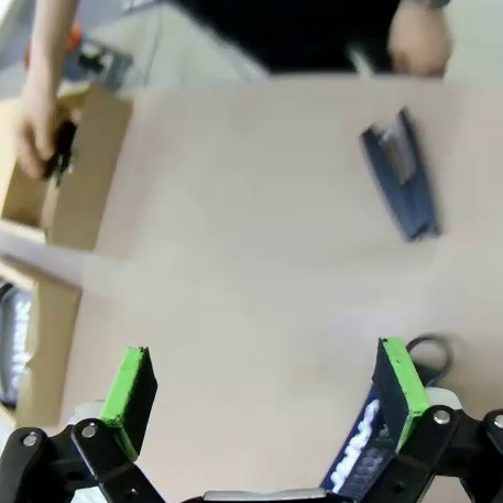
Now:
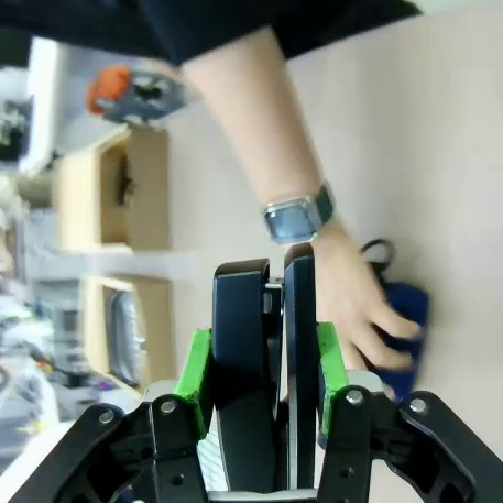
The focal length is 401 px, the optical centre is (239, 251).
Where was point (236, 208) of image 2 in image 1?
[205, 229]
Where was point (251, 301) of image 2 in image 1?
moved
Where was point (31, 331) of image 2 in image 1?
out of view
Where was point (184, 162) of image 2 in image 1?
[143, 148]
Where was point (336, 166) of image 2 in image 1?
[372, 223]
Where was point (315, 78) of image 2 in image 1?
[370, 108]
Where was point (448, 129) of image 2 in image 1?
out of view
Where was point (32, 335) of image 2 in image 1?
out of view
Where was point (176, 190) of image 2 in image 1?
[120, 180]
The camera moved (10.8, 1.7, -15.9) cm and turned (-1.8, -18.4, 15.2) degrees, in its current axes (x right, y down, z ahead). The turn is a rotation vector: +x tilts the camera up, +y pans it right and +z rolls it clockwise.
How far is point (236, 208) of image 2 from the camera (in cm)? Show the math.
Match in image 1: (205, 229)
Lens distortion: small
With the camera's turn undone = (205, 229) rotated by (1.8, 18.4, -15.2) degrees = (328, 208)
Shift in x = 328 − 236 = 92 px
Pixels from centre = 328 − 239 = 89 px
Depth = (focal length × move right − pixels from centre × move ahead) ÷ shift = (401 × 10.8 − 89 × (-15.9)) ÷ 92 = (4330.8 − (-1415.1)) ÷ 92 = 5745.9 ÷ 92 = 62.5 cm
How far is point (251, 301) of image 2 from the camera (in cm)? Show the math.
Match in image 1: it moved, so can't triangulate
Estimated depth ≈ 13.7 cm
